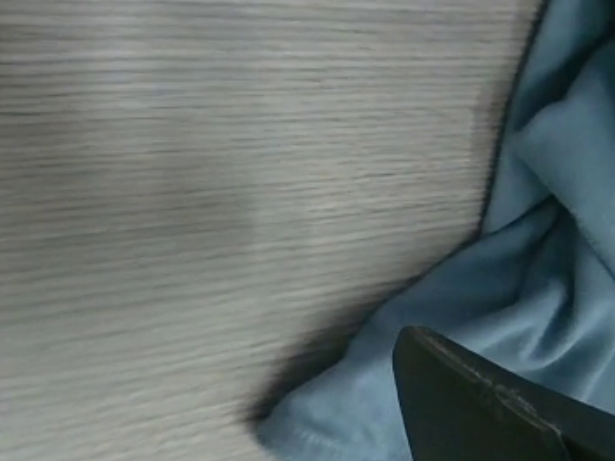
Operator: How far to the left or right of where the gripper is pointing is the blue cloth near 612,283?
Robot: My estimate is 114 millimetres right.
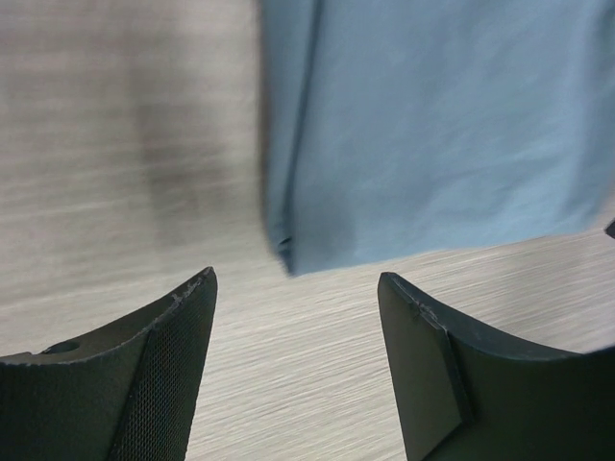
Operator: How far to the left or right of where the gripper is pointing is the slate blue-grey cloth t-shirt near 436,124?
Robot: My estimate is 65 millimetres right.
